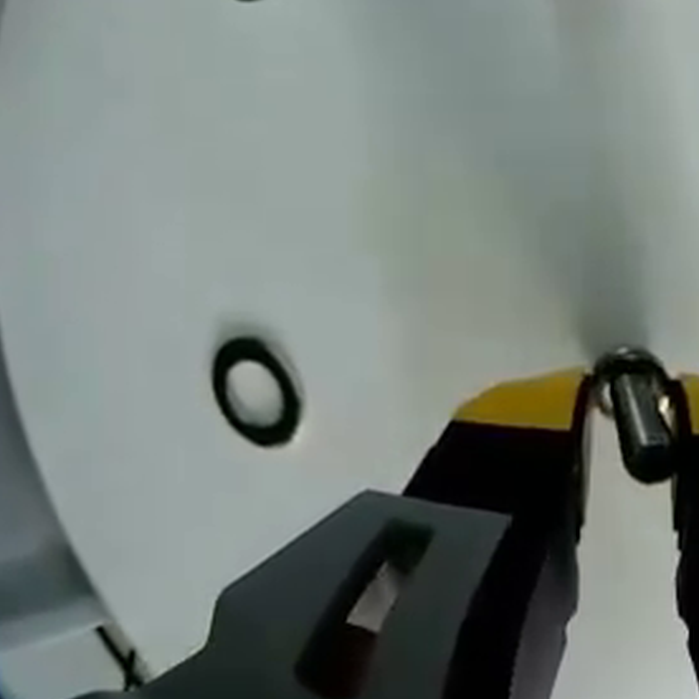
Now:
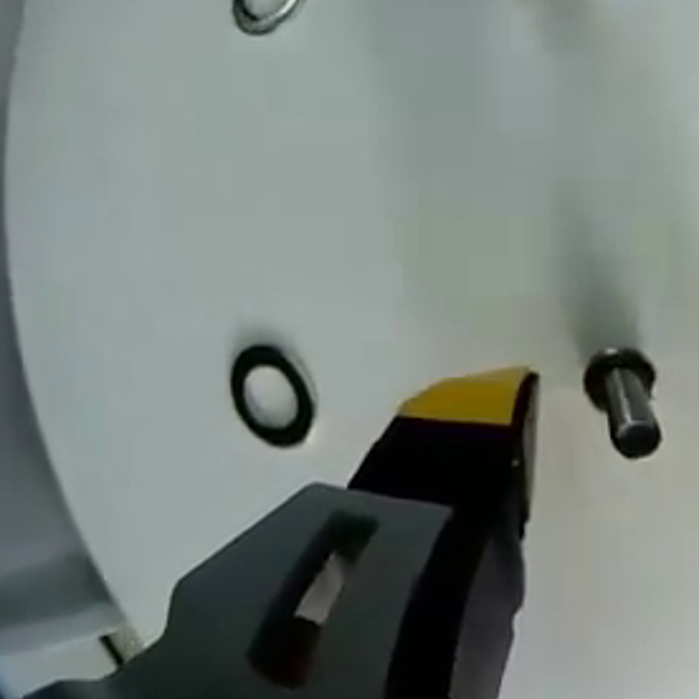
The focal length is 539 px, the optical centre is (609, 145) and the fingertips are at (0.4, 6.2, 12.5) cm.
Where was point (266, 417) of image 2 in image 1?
[250, 415]
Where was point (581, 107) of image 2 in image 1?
[597, 86]
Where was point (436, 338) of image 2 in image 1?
[425, 337]
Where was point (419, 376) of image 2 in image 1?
[431, 377]
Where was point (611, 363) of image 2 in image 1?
[621, 365]
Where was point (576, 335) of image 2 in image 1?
[581, 335]
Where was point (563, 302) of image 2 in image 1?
[569, 299]
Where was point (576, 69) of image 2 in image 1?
[590, 44]
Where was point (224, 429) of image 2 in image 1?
[206, 425]
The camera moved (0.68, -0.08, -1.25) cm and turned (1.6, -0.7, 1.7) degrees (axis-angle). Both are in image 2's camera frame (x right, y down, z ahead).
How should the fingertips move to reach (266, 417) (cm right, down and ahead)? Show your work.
In image 1: (250, 415)
Lens distortion: large, but it mostly cancels out here
With the camera's turn undone = (250, 415) rotated by (-1.6, 0.7, -1.7) degrees = (263, 442)
Shift in y = 442 - 417 = 25 px
Pixels from centre = 442 - 145 = 297 px
Depth = (focal length · move down - pixels from centre · move ahead) / shift = (539 · (-0.08) - 297 · (-1.25)) / 25 = (-43.12 - (-371.25)) / 25 = 328.13 / 25 = 13.1 cm
Right of the camera ≈ -11.1 cm
Down from the camera ≈ 8.8 cm
From the fingertips = (right, down, depth) - fingertips = (-11.1, 8.8, 13.1) - (0.4, 6.2, 12.5) = (-11.5, 2.6, 0.6) cm
Between the fingers? no
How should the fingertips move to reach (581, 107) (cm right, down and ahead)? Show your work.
In image 1: (597, 86)
Lens distortion: small
With the camera's turn undone = (597, 86) rotated by (-1.6, 0.7, -1.7) degrees = (602, 101)
Shift in x = 602 - 581 = 21 px
Pixels from centre = 602 - 609 = -7 px
Depth = (focal length · move right - pixels from centre · move ahead) / shift = (539 · 0.68 - (-7) · (-1.25)) / 21 = (366.52 - 8.75) / 21 = 357.77 / 21 = 17.0 cm
Right of the camera = (x - centre x) · depth / focal length = (581 - 609) · 17.0 / 539 = -0.9 cm
Down from the camera = (y - centre y) · depth / focal length = (107 - 145) · 17.0 / 539 = -1.2 cm
From the fingertips = (right, down, depth) - fingertips = (-0.9, -1.2, 17.0) - (0.4, 6.2, 12.5) = (-1.3, -7.4, 4.5) cm
Between the fingers? no
